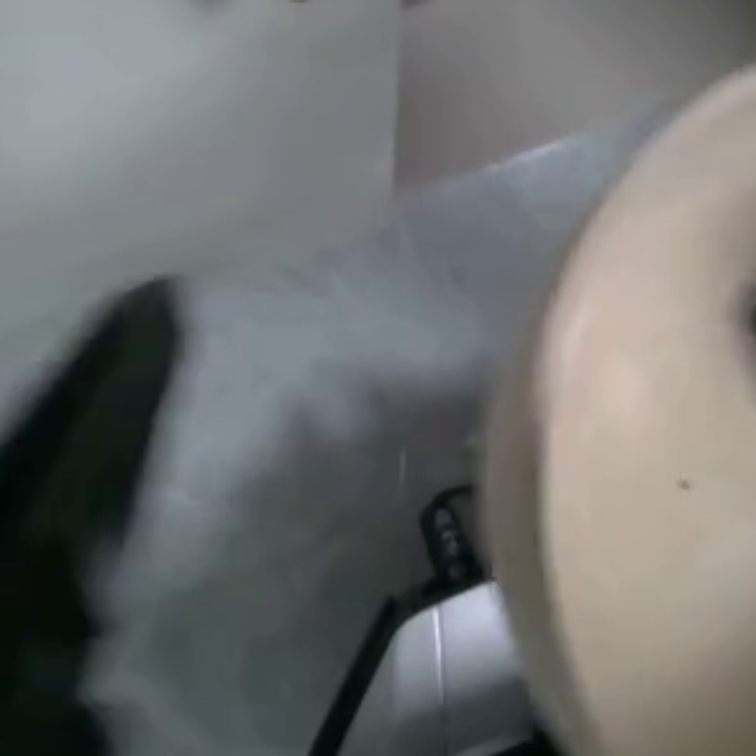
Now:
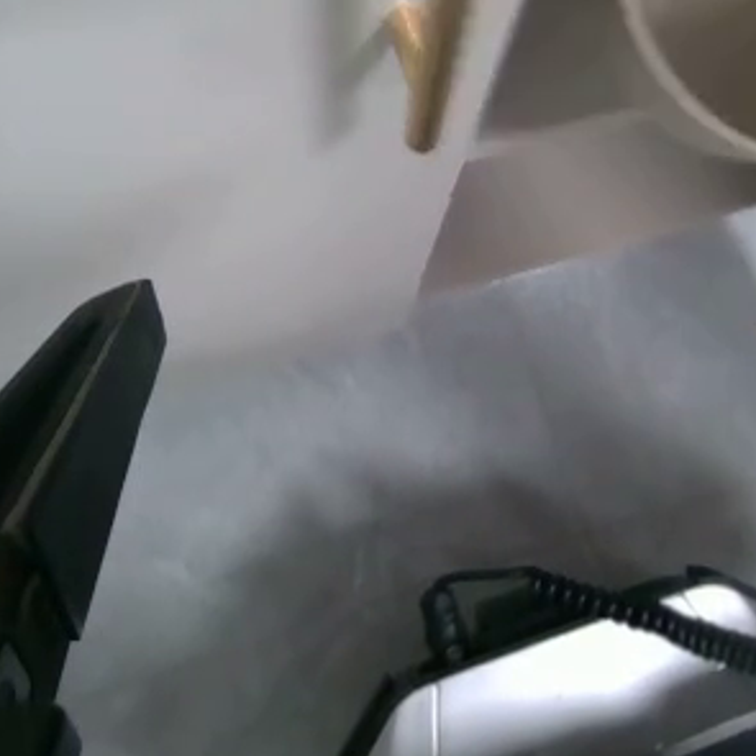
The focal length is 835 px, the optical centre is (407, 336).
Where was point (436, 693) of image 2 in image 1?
[438, 615]
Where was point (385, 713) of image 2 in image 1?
[386, 639]
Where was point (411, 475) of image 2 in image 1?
[413, 381]
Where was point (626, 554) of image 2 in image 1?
hidden
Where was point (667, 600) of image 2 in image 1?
hidden
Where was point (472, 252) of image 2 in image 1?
[457, 135]
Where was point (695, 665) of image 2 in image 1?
hidden
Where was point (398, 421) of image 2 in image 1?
[396, 325]
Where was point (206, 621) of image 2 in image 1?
[213, 543]
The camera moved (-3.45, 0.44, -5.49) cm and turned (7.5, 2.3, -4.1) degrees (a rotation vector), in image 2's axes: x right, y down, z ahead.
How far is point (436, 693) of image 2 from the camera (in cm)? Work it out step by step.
In image 1: (438, 615)
Lens distortion: small
Corrected for the turn = (438, 615) rotated by (-7.5, -2.3, 4.1) degrees = (380, 743)
Shift in x = 380 − 436 = -56 px
Pixels from centre = 380 − 407 = -27 px
Depth = (focal length × move right − pixels from centre × move ahead) ÷ shift = (835 × (-3.45) − (-27) × (-5.49)) ÷ (-56) = (-2880.75 − 148.23) ÷ (-56) = -3028.98 ÷ (-56) = 54.1 cm
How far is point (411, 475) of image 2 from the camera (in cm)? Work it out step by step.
In image 1: (413, 381)
Lens distortion: small
Corrected for the turn = (413, 381) rotated by (-7.5, -2.3, 4.1) degrees = (372, 491)
Shift in x = 372 − 411 = -39 px
Pixels from centre = 372 − 407 = -35 px
Depth = (focal length × move right − pixels from centre × move ahead) ÷ shift = (835 × (-3.45) − (-35) × (-5.49)) ÷ (-39) = (-2880.75 − 192.15) ÷ (-39) = -3072.9 ÷ (-39) = 78.8 cm
